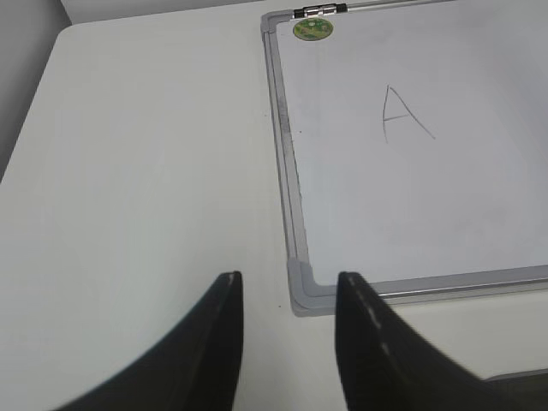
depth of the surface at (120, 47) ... 62cm.
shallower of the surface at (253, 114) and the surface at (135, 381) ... The surface at (135, 381).
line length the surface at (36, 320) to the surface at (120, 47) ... 41cm.
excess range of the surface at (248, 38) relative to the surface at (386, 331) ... 52cm.
